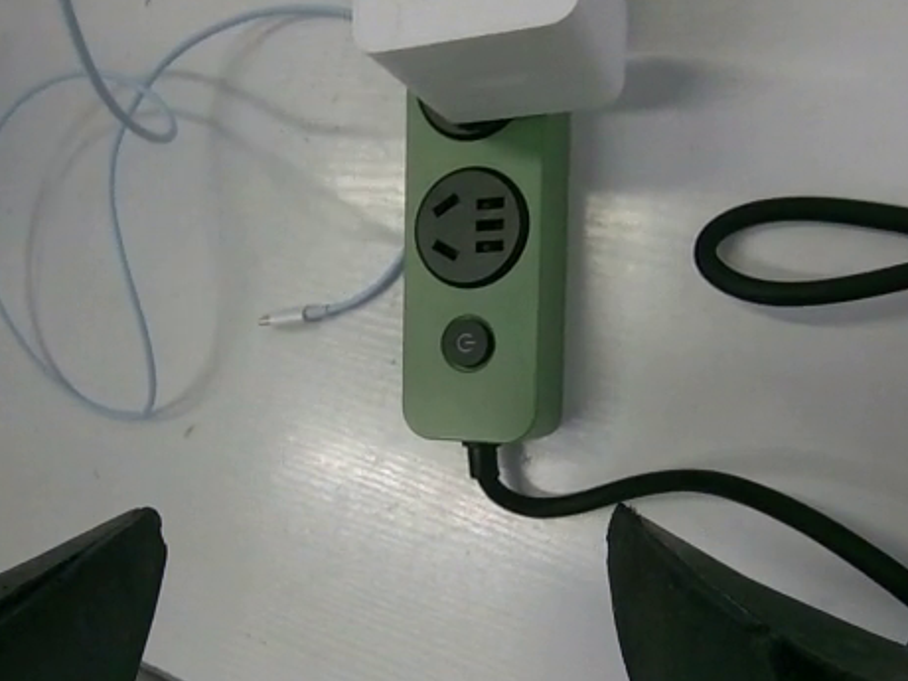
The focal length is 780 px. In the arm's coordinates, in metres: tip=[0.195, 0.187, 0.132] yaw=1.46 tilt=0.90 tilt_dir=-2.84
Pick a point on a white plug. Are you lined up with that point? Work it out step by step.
White plug: at (486, 40)
Where the gripper would land if lowered straight down: (562, 463)
Offset right in the picture ≈ 0.007 m (measured in the arm's xy plane; from this camera angle, the point appears left of the landing spot)
Offset up in the picture ≈ 0.103 m
Picture right, in the arm's axes = (cos(yaw), sin(yaw)) = (cos(1.46), sin(1.46)) = (0.111, 0.994)
Picture up, in the arm's axes = (-sin(yaw), cos(yaw)) = (-0.994, 0.111)
Move = offset right × picture right + offset up × picture up = 0.007 × (0.111, 0.994) + 0.103 × (-0.994, 0.111) = (-0.102, 0.018) m
Goal = tip + move = (0.195, 0.187) + (-0.102, 0.018) = (0.093, 0.205) m
Distance to move = √((-0.102)² + 0.018²) = 0.104 m
Lined up (within 0.02 m)? 0.104 ≥ 0.02, so no
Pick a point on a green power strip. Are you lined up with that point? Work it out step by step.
Green power strip: at (486, 184)
Where the gripper would land if lowered straight down: (562, 463)
Offset right in the picture ≈ -0.016 m
Offset up in the picture ≈ 0.086 m
Picture right, in the arm's axes = (cos(yaw), sin(yaw)) = (cos(1.46), sin(1.46)) = (0.111, 0.994)
Picture up, in the arm's axes = (-sin(yaw), cos(yaw)) = (-0.994, 0.111)
Move = offset right × picture right + offset up × picture up = -0.016 × (0.111, 0.994) + 0.086 × (-0.994, 0.111) = (-0.087, -0.006) m
Goal = tip + move = (0.195, 0.187) + (-0.087, -0.006) = (0.108, 0.181) m
Distance to move = √((-0.087)² + (-0.006)²) = 0.087 m
Lined up (within 0.02 m)? 0.087 ≥ 0.02, so no
